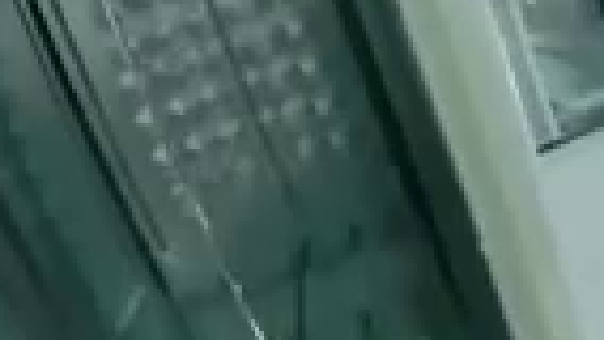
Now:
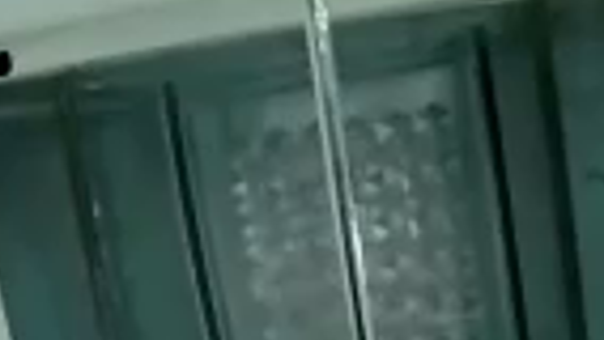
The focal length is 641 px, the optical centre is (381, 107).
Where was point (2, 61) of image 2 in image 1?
out of view
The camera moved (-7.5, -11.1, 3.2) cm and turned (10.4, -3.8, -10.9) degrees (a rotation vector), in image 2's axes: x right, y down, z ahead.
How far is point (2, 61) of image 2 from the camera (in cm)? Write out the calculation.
In image 1: out of view, so can't triangulate
Estimated depth ≈ 16.9 cm
